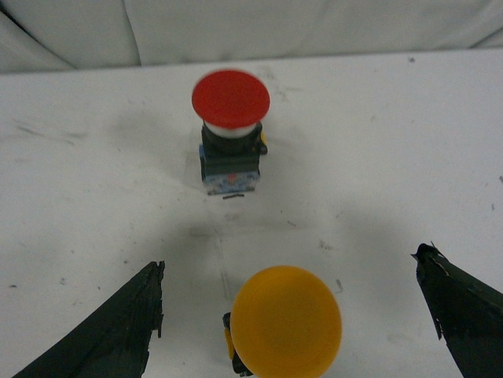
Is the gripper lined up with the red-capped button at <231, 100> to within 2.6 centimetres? No
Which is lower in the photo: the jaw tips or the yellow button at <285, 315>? In the photo, the yellow button at <285, 315> appears lower than the jaw tips.
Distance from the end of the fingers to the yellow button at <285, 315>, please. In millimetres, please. approx 19 millimetres
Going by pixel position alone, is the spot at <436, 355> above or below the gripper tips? In the image, the spot at <436, 355> is below the gripper tips.
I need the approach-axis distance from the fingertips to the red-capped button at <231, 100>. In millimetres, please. The red-capped button at <231, 100> is 80 millimetres ahead.
